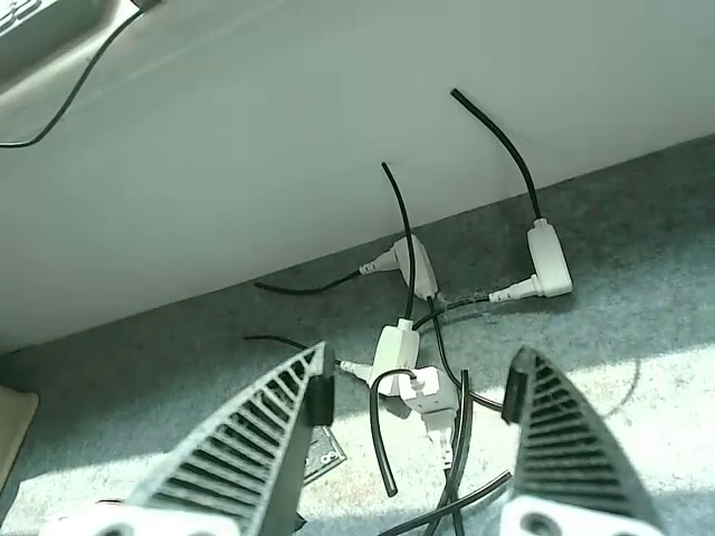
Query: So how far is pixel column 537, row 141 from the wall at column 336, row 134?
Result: approximately 15.6cm
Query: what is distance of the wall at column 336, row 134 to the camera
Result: approximately 37.5cm
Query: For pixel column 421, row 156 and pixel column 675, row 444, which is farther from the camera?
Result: pixel column 421, row 156
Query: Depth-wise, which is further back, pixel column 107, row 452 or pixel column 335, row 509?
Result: pixel column 107, row 452
